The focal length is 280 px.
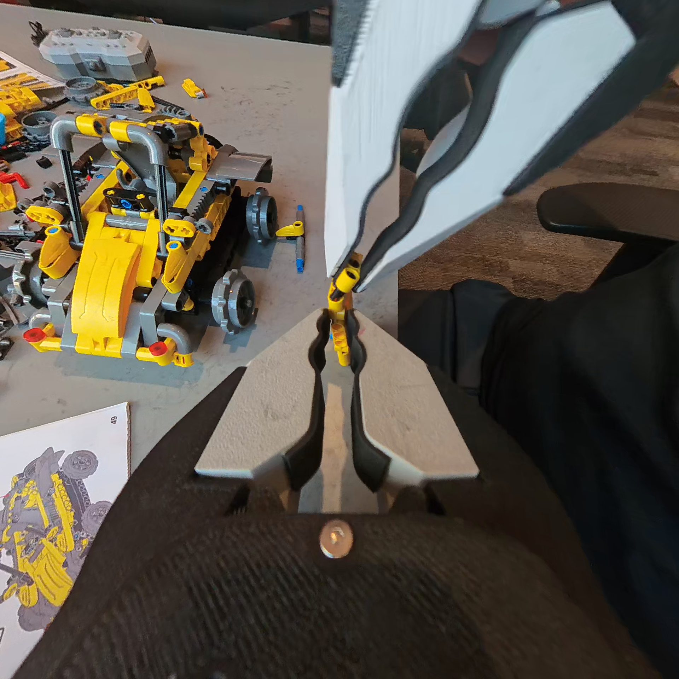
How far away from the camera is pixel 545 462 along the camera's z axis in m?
0.209

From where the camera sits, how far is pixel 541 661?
0.038 metres

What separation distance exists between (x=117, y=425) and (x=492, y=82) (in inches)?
8.50

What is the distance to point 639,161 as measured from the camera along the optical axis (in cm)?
164.8

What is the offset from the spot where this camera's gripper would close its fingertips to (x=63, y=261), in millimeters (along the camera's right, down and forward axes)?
(-150, -27, 3)

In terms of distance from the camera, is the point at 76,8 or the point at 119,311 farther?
the point at 76,8

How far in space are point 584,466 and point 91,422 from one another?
0.988 ft

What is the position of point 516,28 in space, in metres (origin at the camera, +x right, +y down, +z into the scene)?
(0.046, -0.081, 0.074)

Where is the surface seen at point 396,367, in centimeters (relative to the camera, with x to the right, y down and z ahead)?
(1.9, 0.9, 9.5)

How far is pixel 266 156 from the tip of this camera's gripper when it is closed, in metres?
0.125

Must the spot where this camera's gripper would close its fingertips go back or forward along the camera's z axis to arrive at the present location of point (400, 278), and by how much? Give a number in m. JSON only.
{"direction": "forward", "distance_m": 0.969}

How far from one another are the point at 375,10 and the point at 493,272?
50.36 inches

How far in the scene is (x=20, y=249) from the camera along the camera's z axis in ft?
0.669

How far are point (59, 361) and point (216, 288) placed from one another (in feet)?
0.356

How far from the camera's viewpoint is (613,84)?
0.246 feet

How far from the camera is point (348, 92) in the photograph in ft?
0.263

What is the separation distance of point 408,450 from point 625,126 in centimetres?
293.5

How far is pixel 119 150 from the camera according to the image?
145 millimetres

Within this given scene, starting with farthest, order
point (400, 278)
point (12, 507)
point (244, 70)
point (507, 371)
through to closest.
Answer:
point (400, 278), point (244, 70), point (507, 371), point (12, 507)

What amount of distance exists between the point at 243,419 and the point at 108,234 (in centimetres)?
15.1

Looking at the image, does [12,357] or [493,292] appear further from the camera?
[493,292]

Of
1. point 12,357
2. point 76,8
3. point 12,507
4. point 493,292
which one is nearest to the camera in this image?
point 12,507

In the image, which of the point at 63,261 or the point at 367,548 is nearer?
the point at 367,548

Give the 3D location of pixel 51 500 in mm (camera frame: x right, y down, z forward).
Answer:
(-140, 78, 138)

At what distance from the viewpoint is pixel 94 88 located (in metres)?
0.310

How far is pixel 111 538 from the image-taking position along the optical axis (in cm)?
5.3

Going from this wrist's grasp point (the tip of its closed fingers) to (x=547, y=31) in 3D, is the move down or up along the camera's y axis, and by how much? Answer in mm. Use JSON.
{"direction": "up", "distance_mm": 61}
